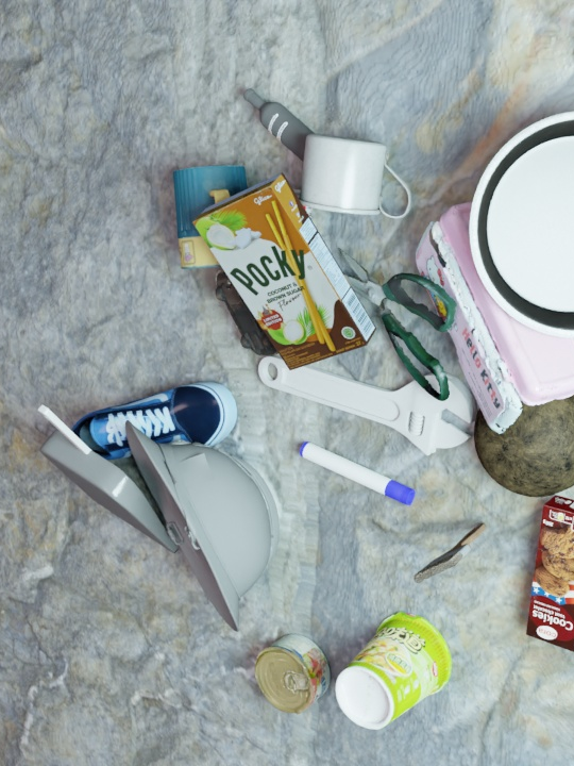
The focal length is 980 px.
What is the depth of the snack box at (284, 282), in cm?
98.1
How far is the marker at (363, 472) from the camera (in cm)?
107.1
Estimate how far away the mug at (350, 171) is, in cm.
96.3
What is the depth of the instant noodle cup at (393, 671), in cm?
104.8
